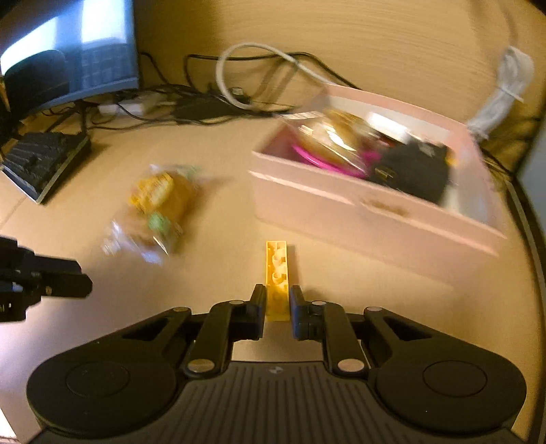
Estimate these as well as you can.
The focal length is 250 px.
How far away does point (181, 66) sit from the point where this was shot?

389 mm.

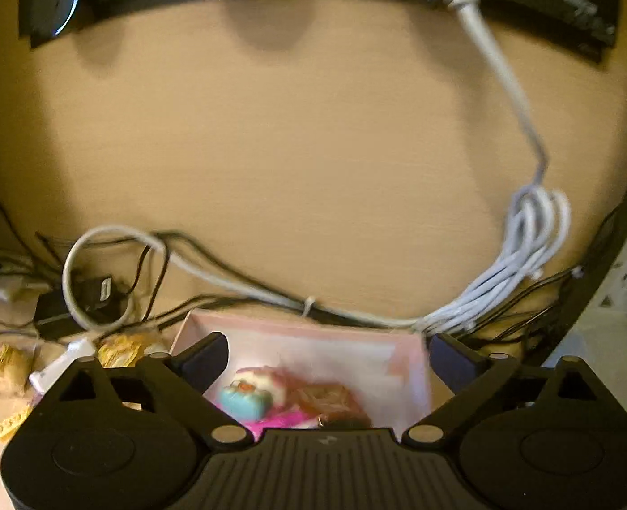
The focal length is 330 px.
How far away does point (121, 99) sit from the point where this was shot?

229 mm.

